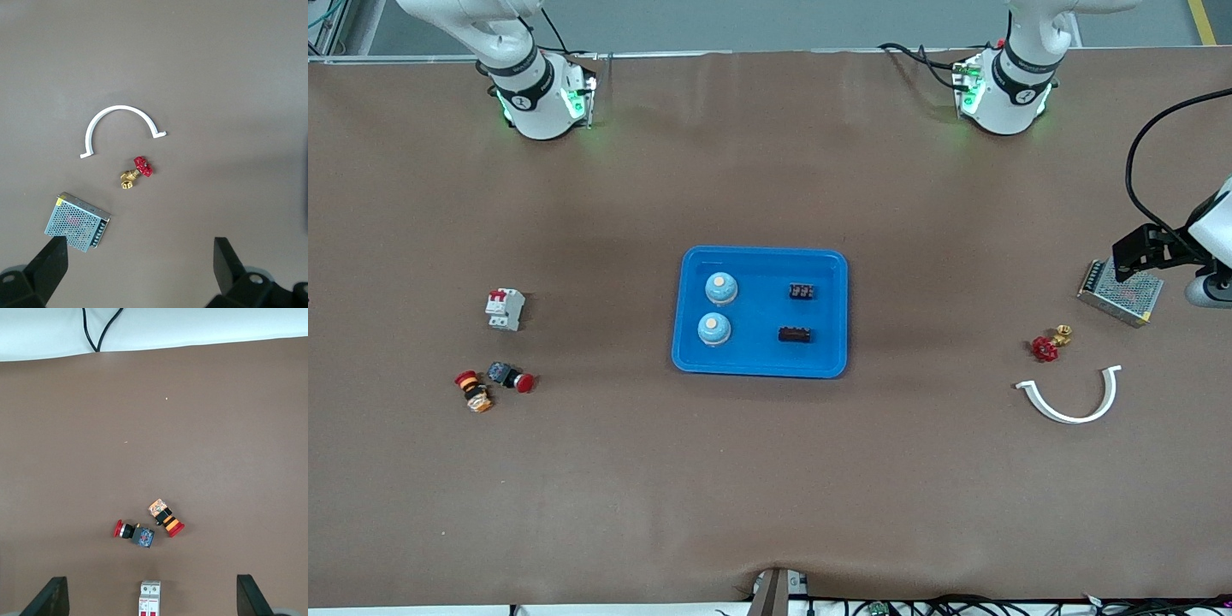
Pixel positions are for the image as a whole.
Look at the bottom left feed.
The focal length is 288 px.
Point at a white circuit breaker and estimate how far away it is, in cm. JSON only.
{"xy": [149, 602], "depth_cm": 52.4}
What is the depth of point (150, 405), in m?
0.62
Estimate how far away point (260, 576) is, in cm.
58.4
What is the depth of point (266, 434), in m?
0.61
